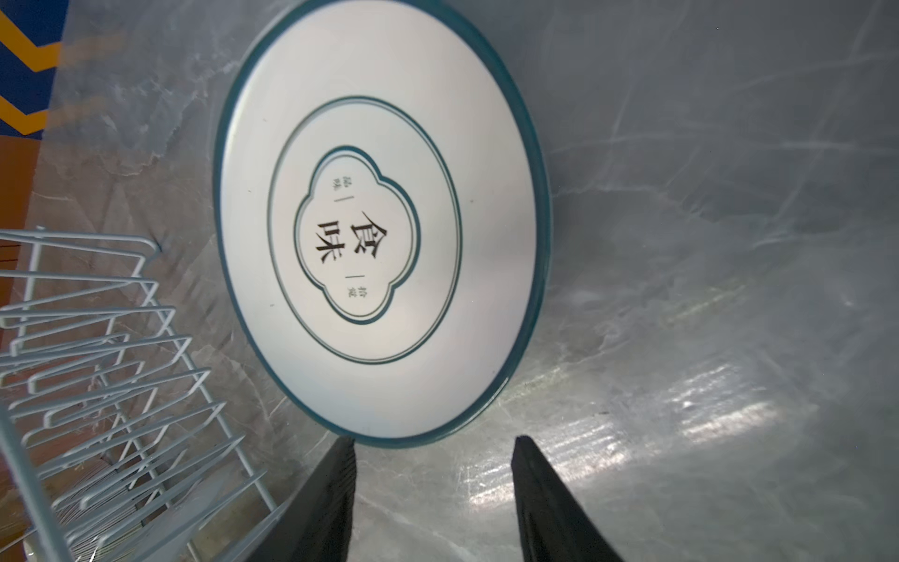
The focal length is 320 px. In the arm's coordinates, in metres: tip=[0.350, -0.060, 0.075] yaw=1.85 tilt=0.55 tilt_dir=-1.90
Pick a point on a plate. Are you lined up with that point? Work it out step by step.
Plate: at (382, 197)
Going straight down, the gripper lands at: (470, 400)
Offset right in the picture ≈ -0.047 m
Offset up in the picture ≈ 0.073 m
Picture right, in the arm's axes = (cos(yaw), sin(yaw)) = (cos(1.85), sin(1.85)) = (-0.276, 0.961)
Picture up, in the arm's axes = (-sin(yaw), cos(yaw)) = (-0.961, -0.276)
Move = offset right × picture right + offset up × picture up = -0.047 × (-0.276, 0.961) + 0.073 × (-0.961, -0.276) = (-0.057, -0.065) m
New position = tip + move = (0.350, -0.060) + (-0.057, -0.065) = (0.293, -0.125) m
Length of the move = √((-0.057)² + (-0.065)²) = 0.086 m
Lined up (within 0.02 m)? 0.086 ≥ 0.02, so no
